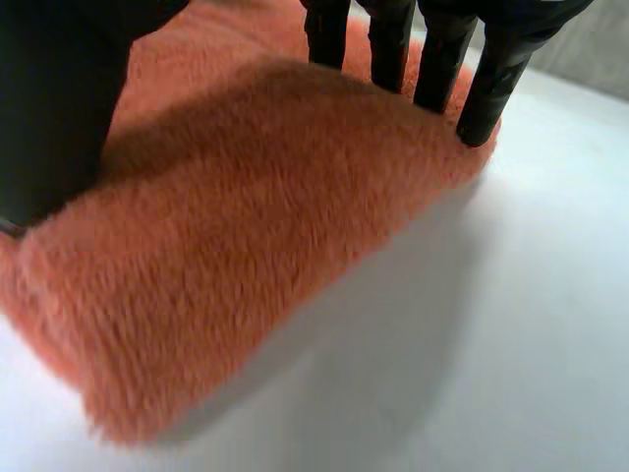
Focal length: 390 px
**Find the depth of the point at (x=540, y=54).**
Around 0.51 m.

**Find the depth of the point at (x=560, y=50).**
Around 0.49 m.

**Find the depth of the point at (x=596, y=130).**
Around 0.32 m.

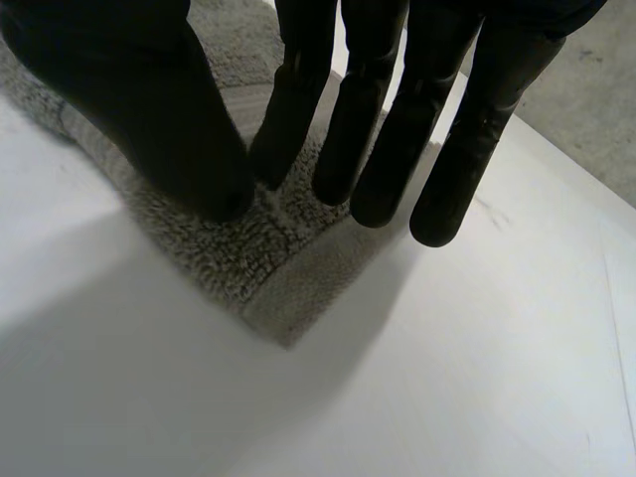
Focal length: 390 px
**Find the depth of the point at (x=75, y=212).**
Around 0.12 m.

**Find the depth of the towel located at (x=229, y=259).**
Around 0.13 m.

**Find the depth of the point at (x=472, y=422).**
Around 0.14 m.

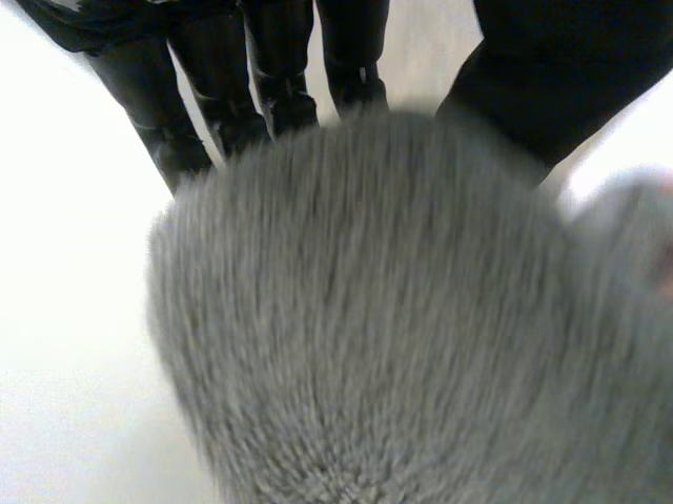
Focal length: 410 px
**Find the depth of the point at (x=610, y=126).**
Around 0.47 m.

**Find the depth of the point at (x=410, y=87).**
Around 0.48 m.

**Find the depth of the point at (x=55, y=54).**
Around 0.47 m.

